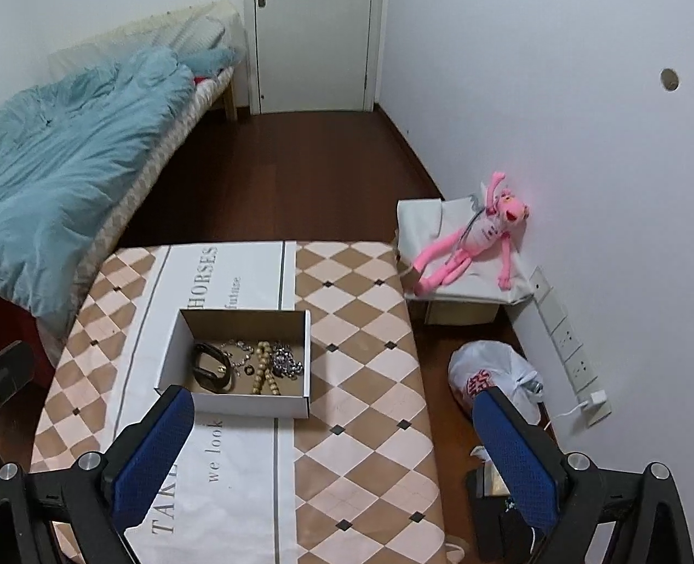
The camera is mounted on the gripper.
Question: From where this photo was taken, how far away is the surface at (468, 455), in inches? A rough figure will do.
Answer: 30 inches.

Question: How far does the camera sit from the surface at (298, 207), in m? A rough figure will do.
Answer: 1.46 meters.

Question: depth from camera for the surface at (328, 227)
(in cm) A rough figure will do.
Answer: 137 centimeters.

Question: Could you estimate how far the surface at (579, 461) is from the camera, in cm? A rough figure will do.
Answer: 6 centimeters.

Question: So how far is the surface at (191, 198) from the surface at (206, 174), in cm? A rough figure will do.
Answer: 24 centimeters.

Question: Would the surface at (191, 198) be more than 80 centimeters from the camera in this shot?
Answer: Yes.

